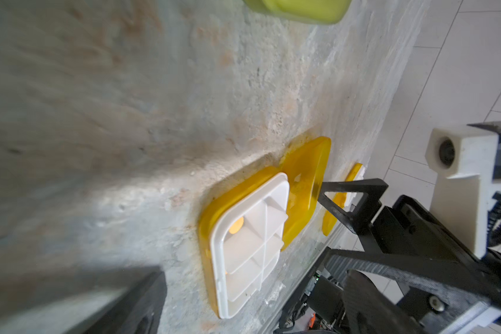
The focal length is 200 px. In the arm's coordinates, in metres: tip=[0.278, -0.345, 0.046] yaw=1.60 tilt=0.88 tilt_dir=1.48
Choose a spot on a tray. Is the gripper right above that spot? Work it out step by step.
Tray: pixel (248, 243)
Spot straight below the gripper: (228, 255)
Error right in the picture ≈ 0.018 m
Error up in the picture ≈ -0.009 m (as if seen from straight overhead; perspective puts the point's pixel above the landing spot)
Picture right, in the arm's axes = (cos(yaw), sin(yaw)) = (cos(1.60), sin(1.60)) = (-0.029, 1.000)
Picture up, in the arm's axes = (-sin(yaw), cos(yaw)) = (-1.000, -0.029)
Move = error right × picture right + error up × picture up = 0.018 × (-0.029, 1.000) + (-0.009) × (-1.000, -0.029) = (0.008, 0.018) m
New position = tip + move = (0.278, -0.345) + (0.008, 0.018) = (0.286, -0.327) m
Distance to move = √(0.008² + 0.018²) = 0.01970 m
Lined up (within 0.02 m)? 0.01970 < 0.02, so yes
